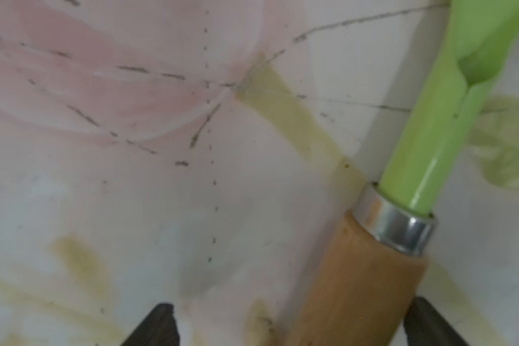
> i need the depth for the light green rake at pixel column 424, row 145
It's roughly 3.1 inches from the lens.
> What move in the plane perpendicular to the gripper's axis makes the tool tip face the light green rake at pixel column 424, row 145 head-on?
Shift it 1.2 inches to the right and 1.9 inches up.
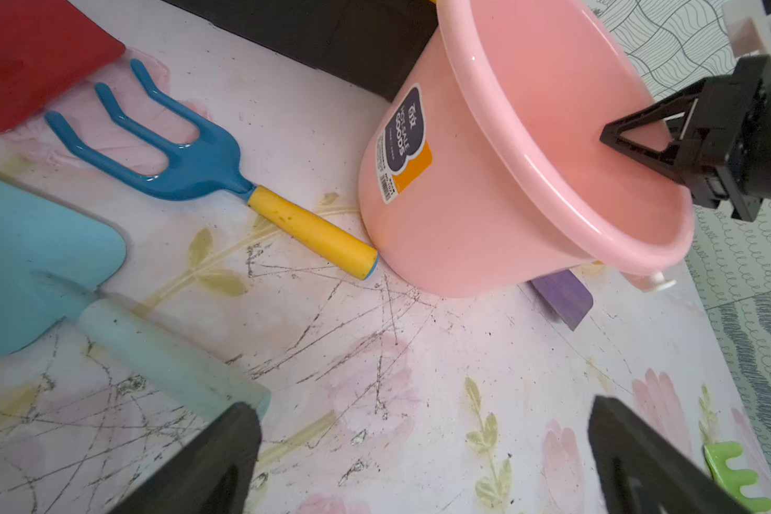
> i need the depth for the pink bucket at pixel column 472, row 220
It's roughly 8.0 inches from the lens.
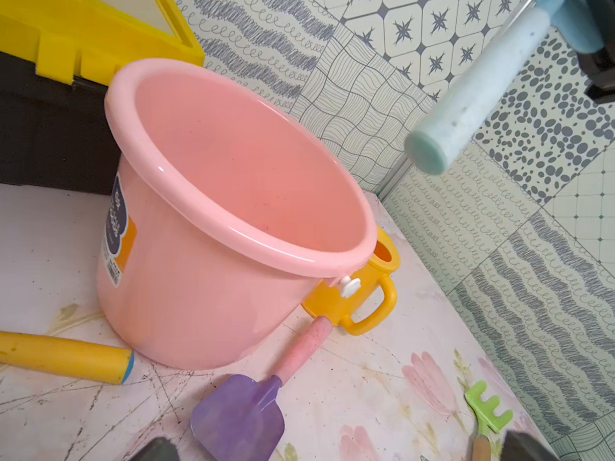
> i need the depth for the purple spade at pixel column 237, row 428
It's roughly 11.8 inches from the lens.
